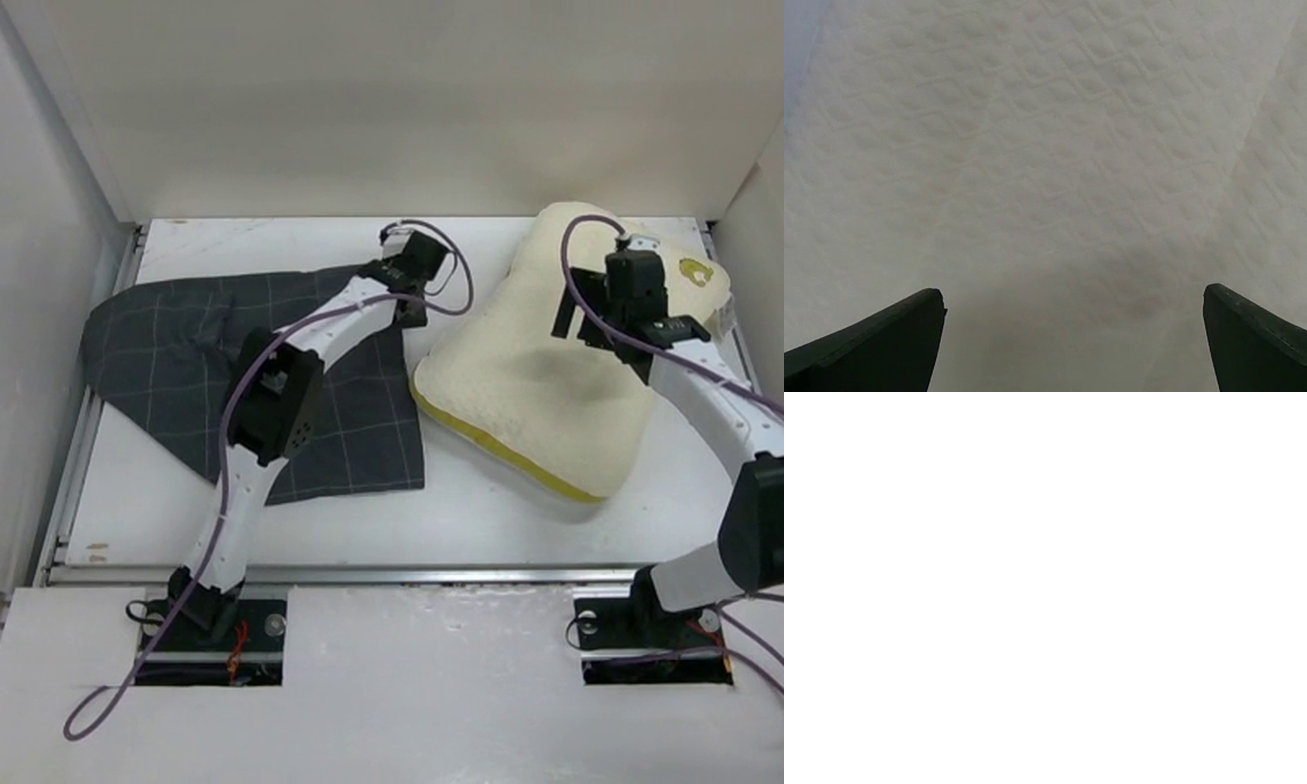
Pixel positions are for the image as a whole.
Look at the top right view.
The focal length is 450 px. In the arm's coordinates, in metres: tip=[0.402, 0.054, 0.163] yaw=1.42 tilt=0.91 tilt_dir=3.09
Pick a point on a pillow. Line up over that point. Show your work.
Pillow: at (1064, 132)
Spot straight below the gripper: (1092, 280)
Error right in the image ≈ -0.012 m
Error up in the image ≈ 0.069 m
Image right, in the arm's axes = (cos(yaw), sin(yaw)) = (cos(1.42), sin(1.42)) = (0.150, 0.989)
Image up, in the arm's axes = (-sin(yaw), cos(yaw)) = (-0.989, 0.150)
Move = error right × image right + error up × image up = -0.012 × (0.150, 0.989) + 0.069 × (-0.989, 0.150) = (-0.070, -0.002) m
Goal = tip + move = (0.402, 0.054) + (-0.070, -0.002) = (0.332, 0.052) m
Distance to move = √((-0.070)² + (-0.002)²) = 0.070 m
Lined up before moving (within 0.02 m)? 0.070 ≥ 0.02, so no
